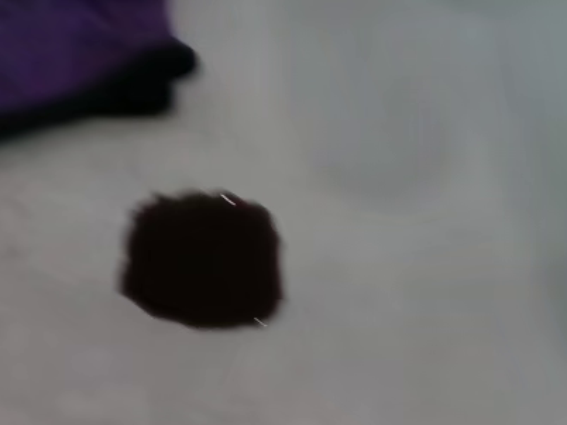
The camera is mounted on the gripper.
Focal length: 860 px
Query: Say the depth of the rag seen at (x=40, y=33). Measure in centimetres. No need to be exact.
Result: 37 centimetres
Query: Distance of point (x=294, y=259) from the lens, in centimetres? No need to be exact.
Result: 35 centimetres
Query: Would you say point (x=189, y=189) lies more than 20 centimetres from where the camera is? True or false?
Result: true
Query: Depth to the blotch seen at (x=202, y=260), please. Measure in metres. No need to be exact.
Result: 0.34 metres
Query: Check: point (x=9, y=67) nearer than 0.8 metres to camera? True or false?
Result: true
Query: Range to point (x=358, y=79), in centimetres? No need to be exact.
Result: 39 centimetres
